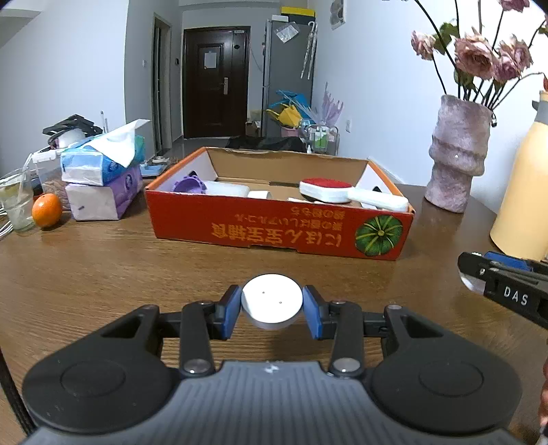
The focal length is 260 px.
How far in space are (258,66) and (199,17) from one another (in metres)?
1.424

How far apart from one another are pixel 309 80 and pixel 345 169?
2.585 m

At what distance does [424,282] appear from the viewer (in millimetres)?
263

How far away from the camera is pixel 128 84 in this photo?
2.010m

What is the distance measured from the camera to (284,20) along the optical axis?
83.12 inches

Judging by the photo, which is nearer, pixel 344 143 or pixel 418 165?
pixel 418 165

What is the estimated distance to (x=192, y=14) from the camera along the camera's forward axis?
3059 millimetres

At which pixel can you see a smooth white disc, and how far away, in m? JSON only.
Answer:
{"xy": [272, 303], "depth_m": 0.138}

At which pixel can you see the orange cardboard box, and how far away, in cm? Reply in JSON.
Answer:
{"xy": [279, 231], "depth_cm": 29.0}

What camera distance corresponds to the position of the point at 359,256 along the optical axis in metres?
0.299

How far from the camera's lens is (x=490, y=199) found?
0.540 metres

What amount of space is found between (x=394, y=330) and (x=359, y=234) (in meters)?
0.216

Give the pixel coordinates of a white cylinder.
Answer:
[226, 188]

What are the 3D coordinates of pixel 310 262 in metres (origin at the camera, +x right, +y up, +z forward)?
(0.044, -0.040, 0.293)

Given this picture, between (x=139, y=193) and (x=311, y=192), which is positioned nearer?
(x=311, y=192)

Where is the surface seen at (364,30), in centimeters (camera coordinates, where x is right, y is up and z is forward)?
(58.3, 125.4, 118.8)

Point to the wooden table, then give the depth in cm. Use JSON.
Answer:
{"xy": [103, 267], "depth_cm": 25.9}

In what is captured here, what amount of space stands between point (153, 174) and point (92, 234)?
242.7 cm

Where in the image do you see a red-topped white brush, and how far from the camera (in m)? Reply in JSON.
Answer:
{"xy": [325, 190], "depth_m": 0.360}

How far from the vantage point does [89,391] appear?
3.9 centimetres

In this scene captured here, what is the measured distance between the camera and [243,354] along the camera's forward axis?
0.608 feet

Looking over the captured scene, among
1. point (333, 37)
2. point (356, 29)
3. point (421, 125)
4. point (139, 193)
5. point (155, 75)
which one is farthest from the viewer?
point (155, 75)
